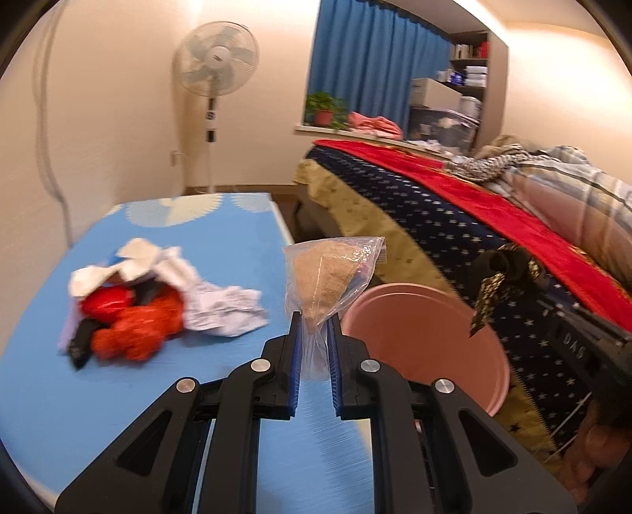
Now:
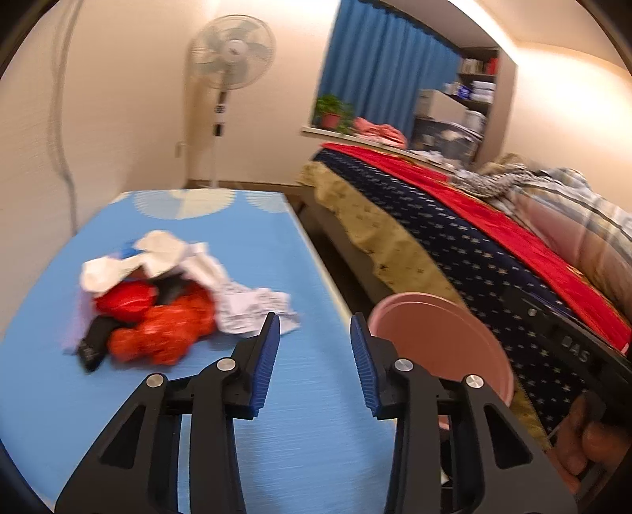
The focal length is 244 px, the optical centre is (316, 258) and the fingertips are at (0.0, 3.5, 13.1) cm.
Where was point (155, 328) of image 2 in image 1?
[125, 326]
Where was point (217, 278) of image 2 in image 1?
[187, 279]
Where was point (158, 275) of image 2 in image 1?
[135, 279]
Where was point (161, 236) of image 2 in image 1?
[140, 243]
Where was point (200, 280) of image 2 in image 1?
[171, 282]
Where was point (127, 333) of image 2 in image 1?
[105, 332]
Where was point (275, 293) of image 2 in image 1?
[246, 291]
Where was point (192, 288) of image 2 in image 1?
[165, 289]
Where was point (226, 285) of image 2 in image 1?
[198, 285]
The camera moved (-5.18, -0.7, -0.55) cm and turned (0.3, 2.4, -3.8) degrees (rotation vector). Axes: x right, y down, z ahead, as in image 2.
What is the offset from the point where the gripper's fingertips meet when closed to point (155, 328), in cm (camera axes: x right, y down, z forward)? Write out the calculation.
Same point in image 1: (125, 326)
Lens distortion: too large to triangulate
Depth by eye ≈ 16.7 cm
Right of the camera ≈ -13.6 cm
Down from the camera ≈ 5.9 cm
From the fingertips = (right, down, depth) − fingertips = (-13.6, 5.9, 16.7) − (0.0, 3.5, 13.1) = (-13.6, 2.4, 3.6) cm
Between the fingers? no
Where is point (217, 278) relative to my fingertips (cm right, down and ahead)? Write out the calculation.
Same point in image 1: (187, 279)
Lens distortion: too large to triangulate
Depth by eye ≈ 25.6 cm
Right of the camera ≈ -11.1 cm
Down from the camera ≈ 2.2 cm
From the fingertips = (right, down, depth) − fingertips = (-11.1, 2.2, 25.6) − (0.0, 3.5, 13.1) = (-11.1, -1.3, 12.5) cm
Between the fingers? no
